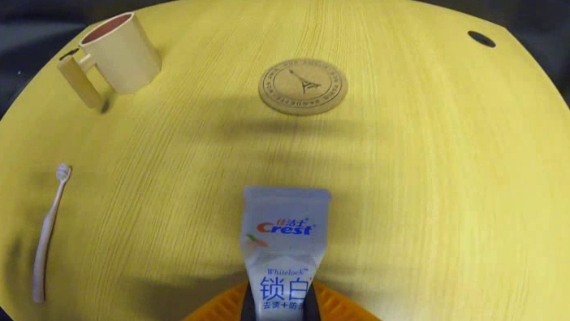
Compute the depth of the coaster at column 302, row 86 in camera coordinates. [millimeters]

262 mm

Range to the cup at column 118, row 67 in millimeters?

243 mm

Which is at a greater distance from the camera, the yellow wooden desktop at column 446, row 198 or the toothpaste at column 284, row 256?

The yellow wooden desktop

